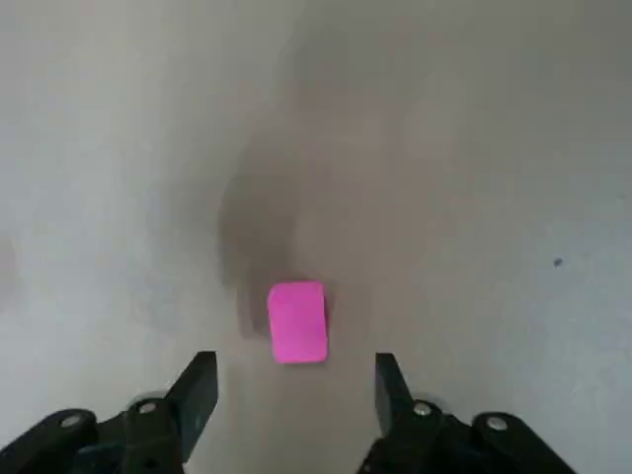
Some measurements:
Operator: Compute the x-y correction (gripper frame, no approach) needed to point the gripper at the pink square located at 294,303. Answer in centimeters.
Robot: left: 0.1 / up: 2.4
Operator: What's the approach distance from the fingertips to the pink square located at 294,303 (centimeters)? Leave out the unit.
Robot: 0.8
